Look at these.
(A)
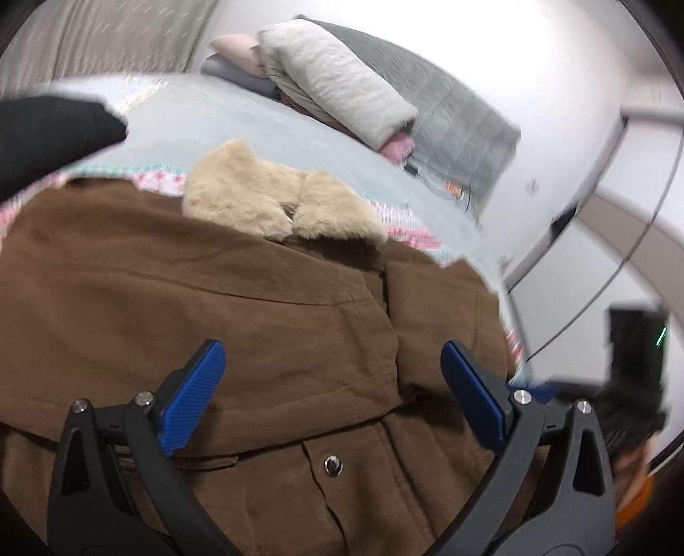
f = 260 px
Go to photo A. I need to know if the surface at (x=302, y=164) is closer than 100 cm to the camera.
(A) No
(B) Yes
B
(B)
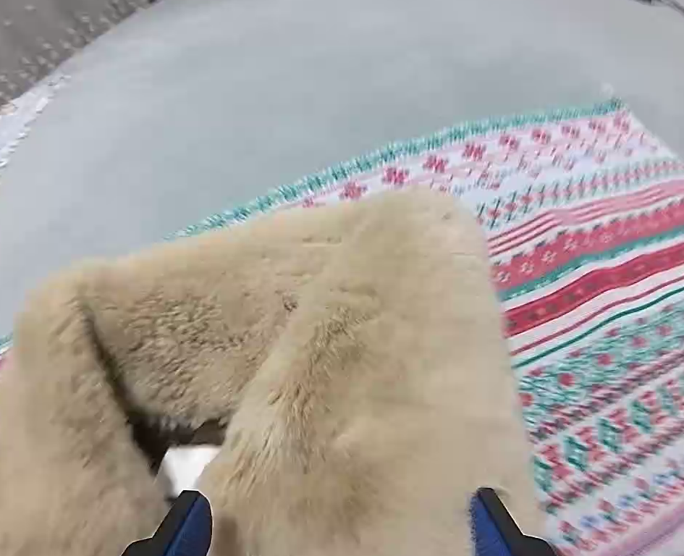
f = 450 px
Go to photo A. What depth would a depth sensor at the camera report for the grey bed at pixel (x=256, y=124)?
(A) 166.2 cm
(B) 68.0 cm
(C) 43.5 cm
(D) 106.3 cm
B
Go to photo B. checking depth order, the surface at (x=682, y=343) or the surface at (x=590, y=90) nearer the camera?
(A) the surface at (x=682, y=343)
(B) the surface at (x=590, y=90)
A
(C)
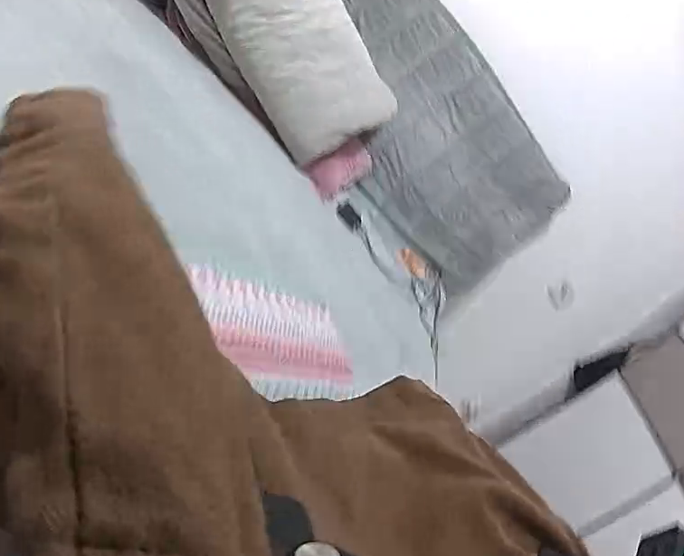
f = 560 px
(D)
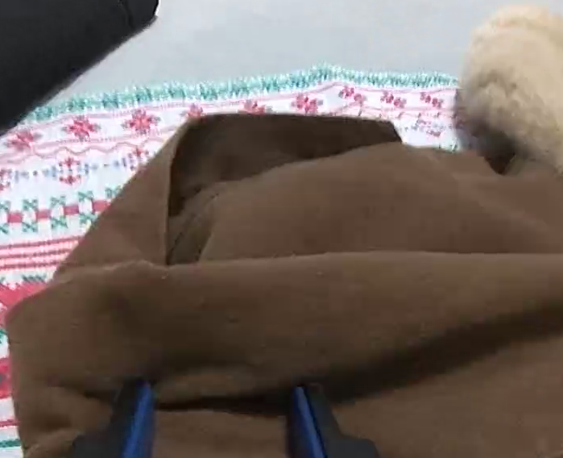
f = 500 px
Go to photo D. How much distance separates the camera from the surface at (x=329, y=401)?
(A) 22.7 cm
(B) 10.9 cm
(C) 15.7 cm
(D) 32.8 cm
B
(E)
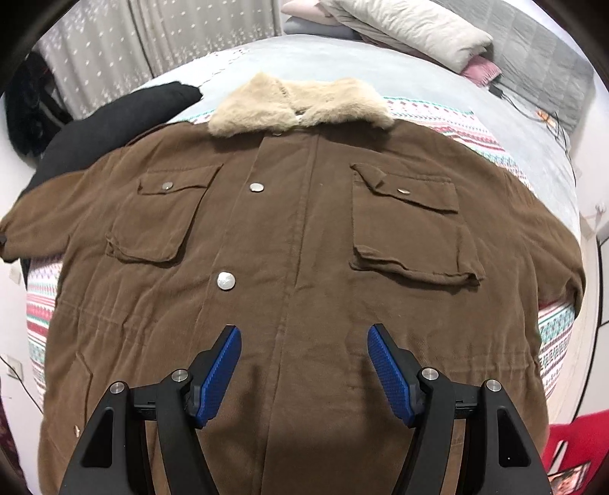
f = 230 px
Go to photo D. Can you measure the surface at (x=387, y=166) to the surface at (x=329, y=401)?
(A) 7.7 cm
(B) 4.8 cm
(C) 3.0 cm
A
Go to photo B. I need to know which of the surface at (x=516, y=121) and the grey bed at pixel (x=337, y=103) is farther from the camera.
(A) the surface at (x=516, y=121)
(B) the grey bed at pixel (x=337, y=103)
B
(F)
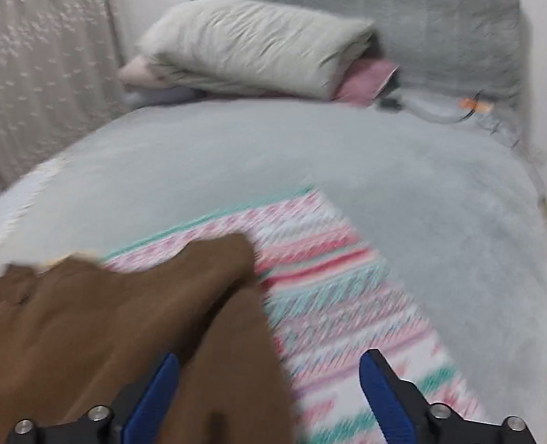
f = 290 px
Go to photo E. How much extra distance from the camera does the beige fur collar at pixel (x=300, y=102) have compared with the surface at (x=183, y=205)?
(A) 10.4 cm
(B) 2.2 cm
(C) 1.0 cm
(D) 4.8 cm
A
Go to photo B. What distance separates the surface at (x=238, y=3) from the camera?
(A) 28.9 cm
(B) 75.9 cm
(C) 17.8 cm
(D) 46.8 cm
B
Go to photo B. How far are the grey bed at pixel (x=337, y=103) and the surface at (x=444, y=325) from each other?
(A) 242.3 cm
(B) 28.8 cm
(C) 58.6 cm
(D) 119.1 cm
B
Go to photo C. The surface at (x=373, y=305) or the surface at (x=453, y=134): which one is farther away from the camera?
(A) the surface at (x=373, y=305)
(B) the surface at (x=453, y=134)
B
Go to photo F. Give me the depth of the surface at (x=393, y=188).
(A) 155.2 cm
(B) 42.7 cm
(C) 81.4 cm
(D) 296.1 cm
B
